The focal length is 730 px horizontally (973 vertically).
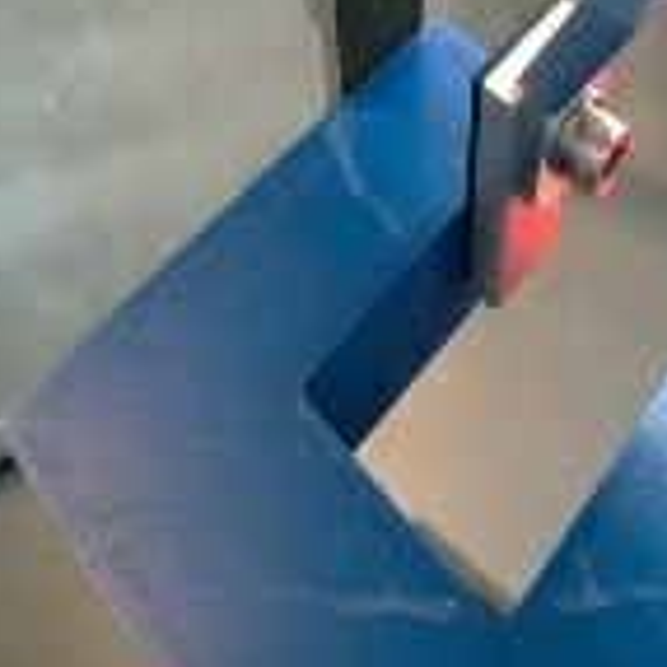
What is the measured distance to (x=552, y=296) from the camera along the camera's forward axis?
1.431ft

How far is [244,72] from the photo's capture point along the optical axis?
405 millimetres

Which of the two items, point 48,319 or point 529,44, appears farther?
point 48,319

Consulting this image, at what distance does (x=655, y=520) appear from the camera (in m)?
0.104

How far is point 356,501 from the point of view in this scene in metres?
0.109

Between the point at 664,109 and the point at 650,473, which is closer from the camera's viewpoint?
the point at 650,473

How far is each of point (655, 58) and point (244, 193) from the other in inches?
19.82

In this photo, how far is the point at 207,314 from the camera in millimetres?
127

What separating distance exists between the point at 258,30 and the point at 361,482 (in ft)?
1.134

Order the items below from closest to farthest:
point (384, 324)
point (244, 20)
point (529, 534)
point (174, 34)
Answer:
point (384, 324) → point (529, 534) → point (174, 34) → point (244, 20)

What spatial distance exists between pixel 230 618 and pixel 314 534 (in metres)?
0.015

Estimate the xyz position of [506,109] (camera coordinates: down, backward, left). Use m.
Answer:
(-0.026, -0.112, -0.027)

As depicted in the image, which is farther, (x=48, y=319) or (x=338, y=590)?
(x=48, y=319)

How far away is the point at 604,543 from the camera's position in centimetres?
10.3

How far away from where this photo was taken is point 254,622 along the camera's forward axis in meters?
0.104

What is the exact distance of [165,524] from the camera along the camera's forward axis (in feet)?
0.369

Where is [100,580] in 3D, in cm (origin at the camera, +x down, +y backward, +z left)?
(2.8, -11.3, 3.5)

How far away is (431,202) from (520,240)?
0.018 meters

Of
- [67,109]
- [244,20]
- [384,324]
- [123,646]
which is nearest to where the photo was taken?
[384,324]

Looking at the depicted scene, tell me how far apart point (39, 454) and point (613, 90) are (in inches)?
21.49

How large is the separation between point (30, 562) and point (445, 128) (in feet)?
0.648

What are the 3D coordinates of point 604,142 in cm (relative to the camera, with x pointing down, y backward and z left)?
(-2.4, -11.8, -4.5)

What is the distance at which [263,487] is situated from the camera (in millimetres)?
112
